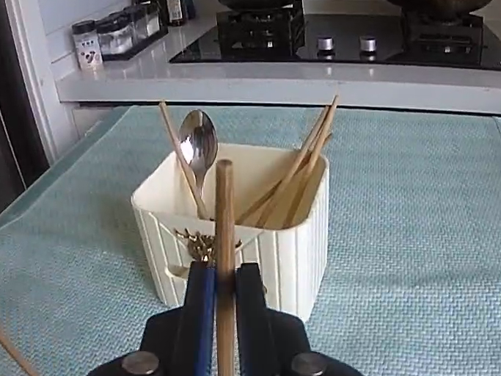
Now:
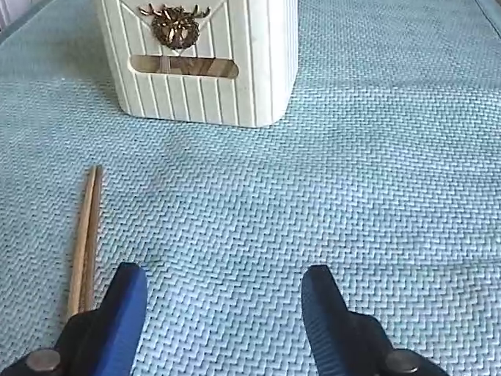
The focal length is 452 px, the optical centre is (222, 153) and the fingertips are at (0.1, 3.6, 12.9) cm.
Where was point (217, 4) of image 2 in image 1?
[248, 239]
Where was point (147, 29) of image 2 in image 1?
[183, 247]
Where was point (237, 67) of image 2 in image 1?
[265, 287]
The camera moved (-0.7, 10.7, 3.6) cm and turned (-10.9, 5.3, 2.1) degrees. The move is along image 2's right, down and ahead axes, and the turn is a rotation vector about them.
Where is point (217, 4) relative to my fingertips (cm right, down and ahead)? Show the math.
Same point in image 1: (248, 239)
Lens distortion: small
Without the rotation = (248, 239) rotated by (10.9, -5.3, -2.1) degrees = (207, 152)
Disparity in y = 152 - 4 = 148 px
Pixels from centre = 152 - 153 = -1 px
Depth = (focal length * move down - pixels from centre * move ahead) / disparity = (452 * 10.7 - (-1) * 3.6) / 148 = (4836.4 - (-3.6)) / 148 = 4840 / 148 = 32.7 cm
Right of the camera ≈ -0.4 cm
Down from the camera ≈ -11.2 cm
Offset = (right, down, depth) - fingertips = (-0.4, -11.2, 32.7) - (0.1, 3.6, 12.9) = (-0.5, -14.8, 19.8) cm
Between the fingers? no
